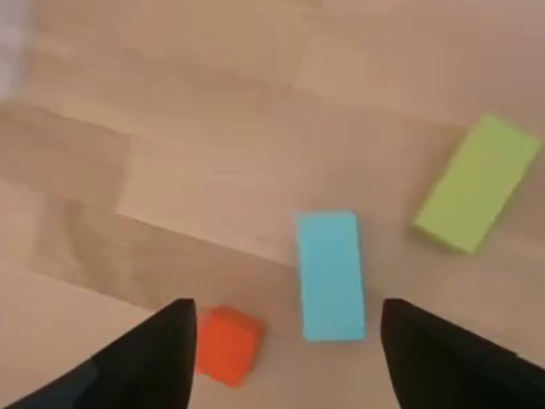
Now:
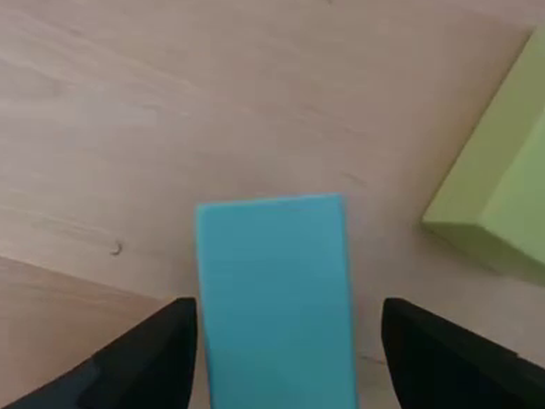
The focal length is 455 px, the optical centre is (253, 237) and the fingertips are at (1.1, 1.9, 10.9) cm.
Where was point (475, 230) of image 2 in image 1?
[421, 226]
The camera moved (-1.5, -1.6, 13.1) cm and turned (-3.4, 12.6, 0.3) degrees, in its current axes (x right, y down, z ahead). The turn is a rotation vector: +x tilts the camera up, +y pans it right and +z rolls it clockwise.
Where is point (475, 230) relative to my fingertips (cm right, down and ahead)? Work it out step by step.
In image 1: (421, 226)
Lens distortion: small
Corrected for the turn = (421, 226) rotated by (3.4, -12.6, -0.3) degrees = (314, 200)
Disparity in x = 314 - 475 = -161 px
Pixels from centre = 314 - 253 = 61 px
Depth = (focal length × move right - pixels from centre × move ahead) / disparity = (455 × (-1.5) - 61 × 13.1) / (-161) = (-682.5 - 799.1) / (-161) = -1481.6 / (-161) = 9.2 cm
Right of the camera = (x - centre x) × depth / focal length = (475 - 253) × 9.2 / 455 = 4.5 cm
Down from the camera = (y - centre y) × depth / focal length = (230 - 237) × 9.2 / 455 = -0.1 cm
From the fingertips = (right, down, depth) - fingertips = (4.5, -0.1, 9.2) - (1.1, 1.9, 10.9) = (3.4, -2.0, -1.7) cm
Between the fingers? no
